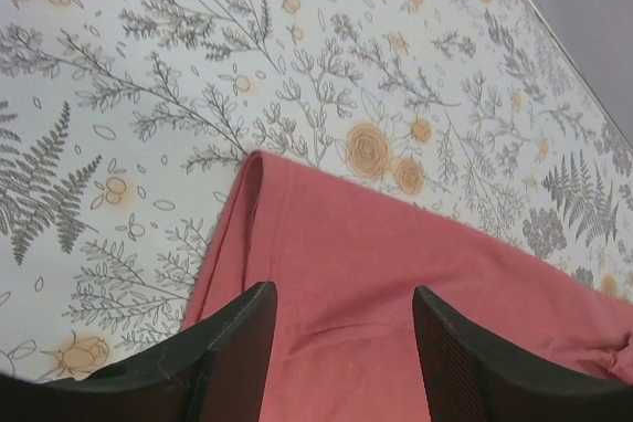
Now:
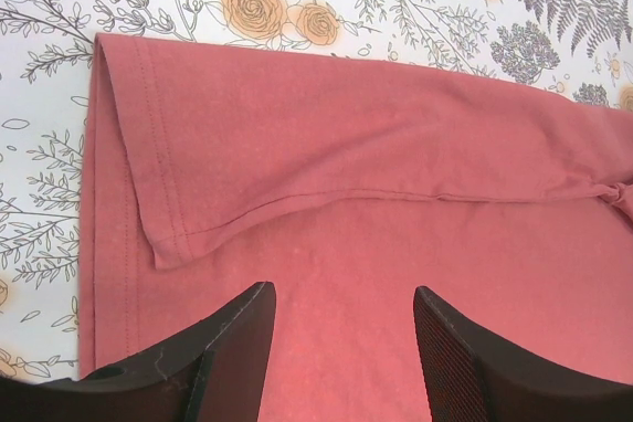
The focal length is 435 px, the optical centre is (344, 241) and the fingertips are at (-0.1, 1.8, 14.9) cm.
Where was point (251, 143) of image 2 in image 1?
[341, 264]
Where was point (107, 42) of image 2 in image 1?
[265, 160]
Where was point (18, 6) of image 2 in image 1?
[198, 108]
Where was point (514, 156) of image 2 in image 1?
[527, 316]
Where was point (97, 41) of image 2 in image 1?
[255, 155]
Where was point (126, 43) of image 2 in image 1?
[280, 163]
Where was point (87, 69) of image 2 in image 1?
[233, 172]
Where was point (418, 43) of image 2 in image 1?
[475, 208]
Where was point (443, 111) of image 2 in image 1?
[484, 269]
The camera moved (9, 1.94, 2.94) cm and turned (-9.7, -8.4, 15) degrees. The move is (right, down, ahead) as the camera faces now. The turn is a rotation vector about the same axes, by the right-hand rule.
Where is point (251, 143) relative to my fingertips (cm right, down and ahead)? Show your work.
Match in image 1: (341, 264)
Lens distortion: small
Without the rotation = (341, 264) rotated by (9.7, 8.4, -15) degrees = (401, 182)
Shift in x = 401 - 251 = 150 px
Pixels from centre = 401 - 344 = 57 px
Depth = (focal length * move right - pixels from centre * move ahead) / shift = (435 * 9 - 57 * 2.94) / 150 = (3915 - 167.58) / 150 = 3747.42 / 150 = 25.0 cm
Right of the camera = (x - centre x) * depth / focal length = (251 - 344) * 25.0 / 435 = -5.3 cm
Down from the camera = (y - centre y) * depth / focal length = (143 - 241) * 25.0 / 435 = -5.6 cm
From the fingertips = (right, down, depth) - fingertips = (-5.3, -5.6, 25.0) - (-0.1, 1.8, 14.9) = (-5.2, -7.4, 10.1) cm
Between the fingers? no
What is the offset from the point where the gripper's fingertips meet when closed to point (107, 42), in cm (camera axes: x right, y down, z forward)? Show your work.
Match in image 1: (265, 160)
Lens distortion: small
Without the rotation = (265, 160) rotated by (9.7, 8.4, -15) degrees = (299, 100)
Shift in x = 299 - 107 = 192 px
Pixels from centre = 299 - 344 = -45 px
Depth = (focal length * move right - pixels from centre * move ahead) / shift = (435 * 9 - (-45) * 2.94) / 192 = (3915 - (-132.3)) / 192 = 4047.3 / 192 = 21.1 cm
Right of the camera ≈ -11.7 cm
Down from the camera ≈ -9.8 cm
From the fingertips = (right, down, depth) - fingertips = (-11.7, -9.8, 21.1) - (-0.1, 1.8, 14.9) = (-11.6, -11.6, 6.2) cm
Between the fingers? no
